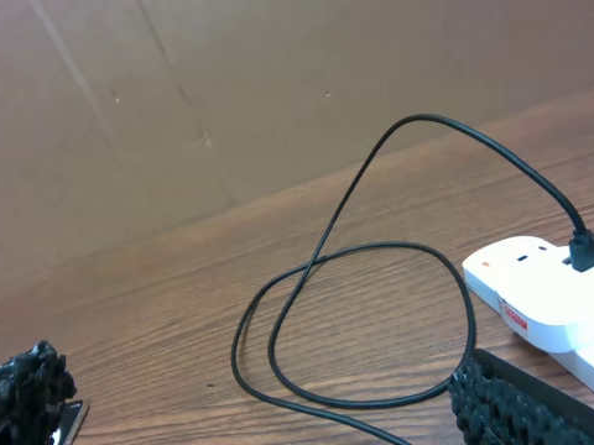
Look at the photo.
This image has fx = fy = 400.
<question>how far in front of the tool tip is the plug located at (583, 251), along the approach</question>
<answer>Looks like 12.2 centimeters.</answer>
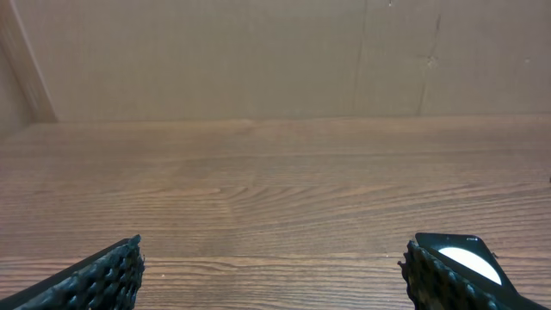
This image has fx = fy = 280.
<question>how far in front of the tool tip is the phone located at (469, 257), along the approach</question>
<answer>Looks like 13.8 centimeters.</answer>
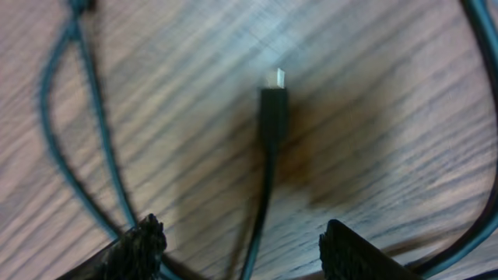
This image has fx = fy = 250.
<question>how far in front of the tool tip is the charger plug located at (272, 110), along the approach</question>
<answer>Looks like 2.7 centimeters.</answer>
